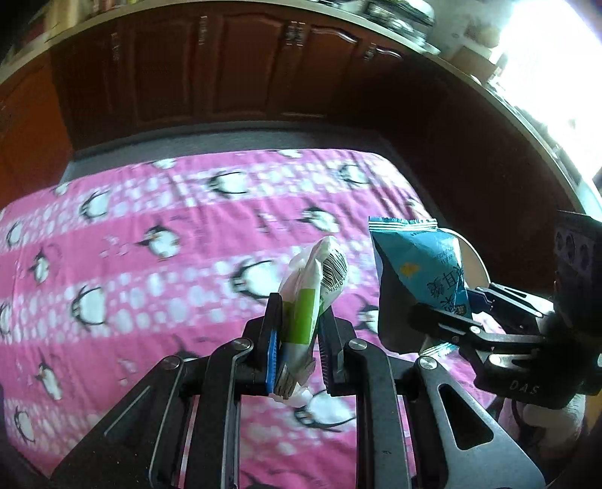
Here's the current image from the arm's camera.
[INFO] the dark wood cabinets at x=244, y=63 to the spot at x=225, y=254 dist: 107 cm
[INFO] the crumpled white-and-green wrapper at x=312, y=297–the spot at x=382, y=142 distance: 172 cm
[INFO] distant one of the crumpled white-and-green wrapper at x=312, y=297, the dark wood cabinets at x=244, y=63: The dark wood cabinets
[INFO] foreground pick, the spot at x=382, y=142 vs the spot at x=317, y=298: The spot at x=317, y=298
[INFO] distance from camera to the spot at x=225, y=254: 24 cm
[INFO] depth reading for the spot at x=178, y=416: 5 cm
